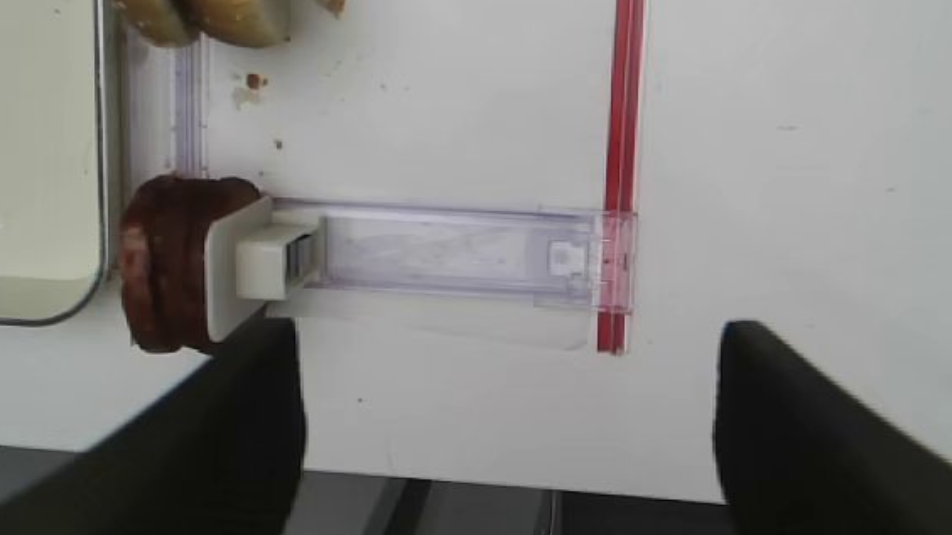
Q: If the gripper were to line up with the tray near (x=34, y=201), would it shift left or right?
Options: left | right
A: left
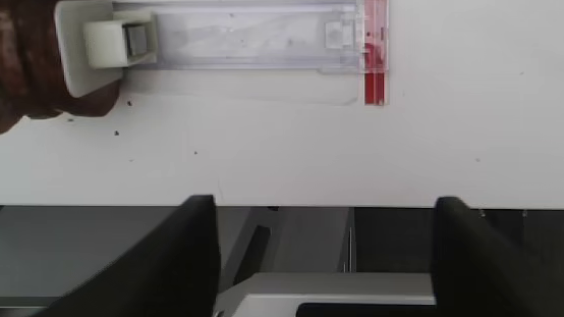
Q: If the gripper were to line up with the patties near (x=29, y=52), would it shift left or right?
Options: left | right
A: left
